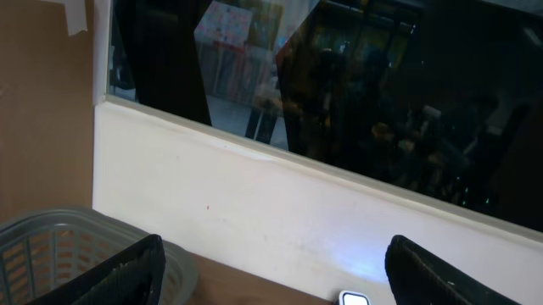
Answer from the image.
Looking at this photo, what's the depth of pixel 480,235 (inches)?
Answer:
Roughly 26 inches.
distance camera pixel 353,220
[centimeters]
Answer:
Roughly 69 centimeters.
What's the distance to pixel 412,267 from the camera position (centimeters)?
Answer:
Roughly 8 centimeters.
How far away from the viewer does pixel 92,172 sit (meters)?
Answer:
Roughly 0.76 meters.
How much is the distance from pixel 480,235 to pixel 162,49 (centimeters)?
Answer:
Roughly 89 centimeters.
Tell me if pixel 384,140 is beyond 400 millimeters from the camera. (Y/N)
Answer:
Y.
